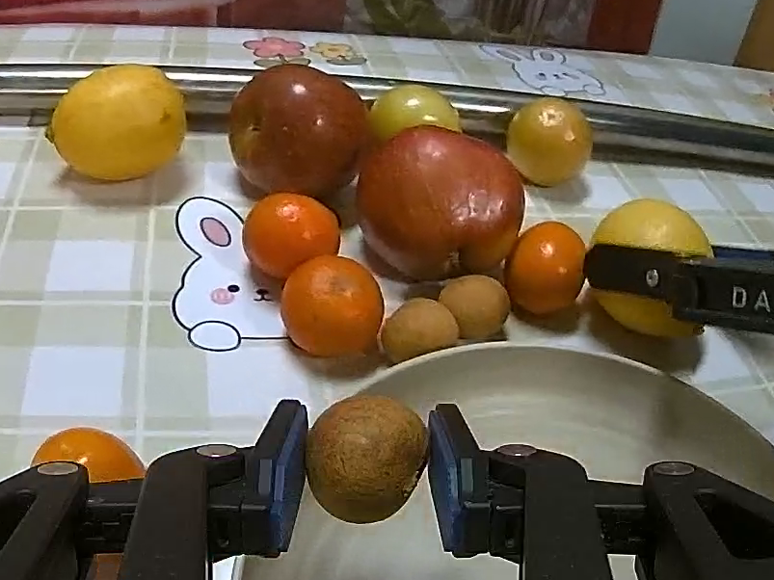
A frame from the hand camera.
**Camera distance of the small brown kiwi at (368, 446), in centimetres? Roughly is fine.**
13 centimetres.

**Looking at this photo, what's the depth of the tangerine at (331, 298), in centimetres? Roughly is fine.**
25 centimetres.

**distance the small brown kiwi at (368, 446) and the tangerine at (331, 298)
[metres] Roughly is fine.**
0.12 metres.

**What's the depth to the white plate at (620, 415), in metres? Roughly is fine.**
0.24 metres.

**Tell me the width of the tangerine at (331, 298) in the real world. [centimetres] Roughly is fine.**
4 centimetres.

